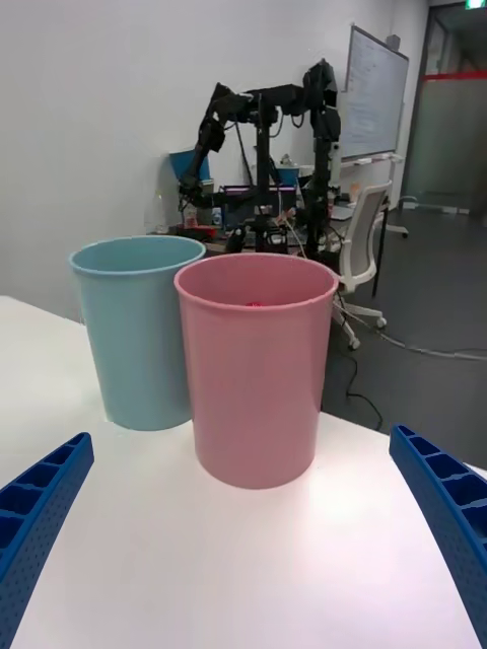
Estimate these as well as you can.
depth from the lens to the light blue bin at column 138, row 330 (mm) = 457
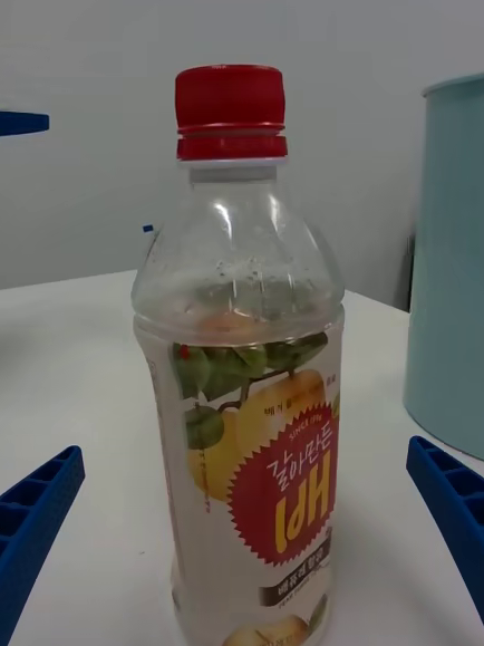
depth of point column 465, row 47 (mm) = 1600
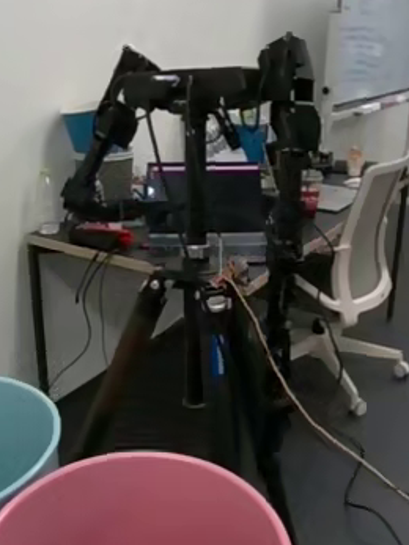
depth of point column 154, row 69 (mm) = 954
